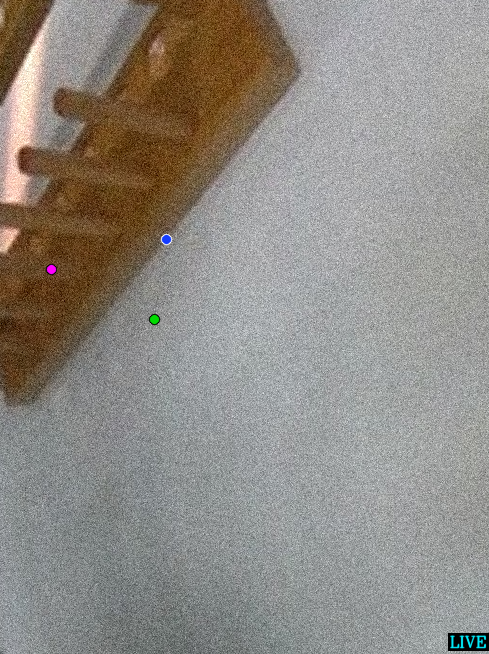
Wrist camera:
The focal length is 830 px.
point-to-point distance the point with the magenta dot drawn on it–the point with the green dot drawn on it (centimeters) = 5
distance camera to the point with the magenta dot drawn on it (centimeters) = 37
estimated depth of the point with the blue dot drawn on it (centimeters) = 36
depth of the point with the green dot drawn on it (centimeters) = 37
